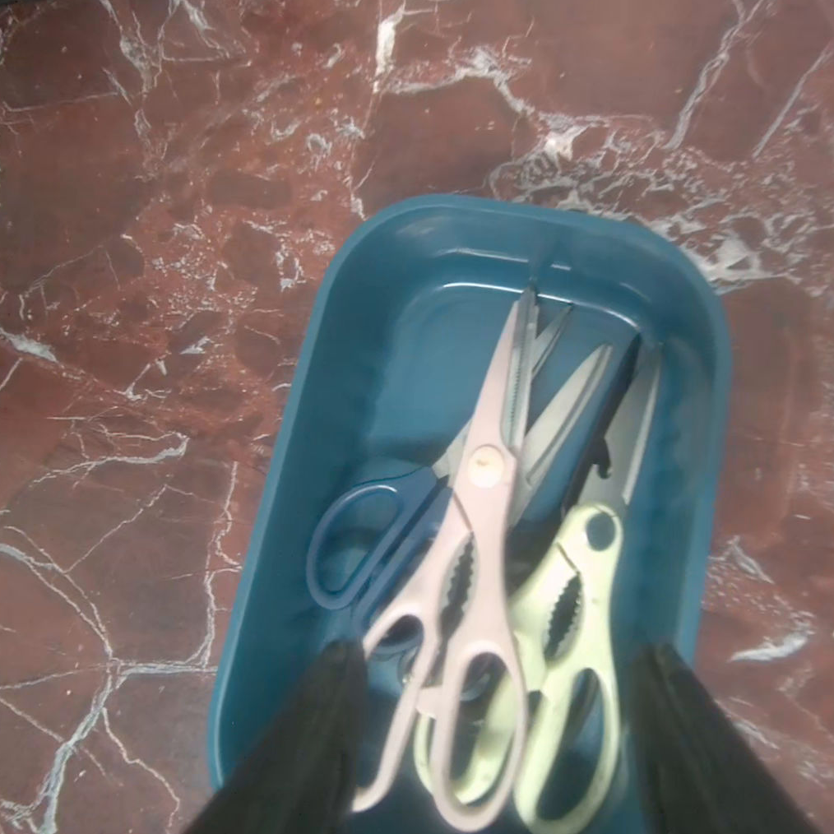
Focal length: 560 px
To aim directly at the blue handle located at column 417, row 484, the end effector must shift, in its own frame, down.
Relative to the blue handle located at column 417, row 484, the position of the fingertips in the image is lower.
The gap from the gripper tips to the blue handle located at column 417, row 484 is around 15.8 centimeters.
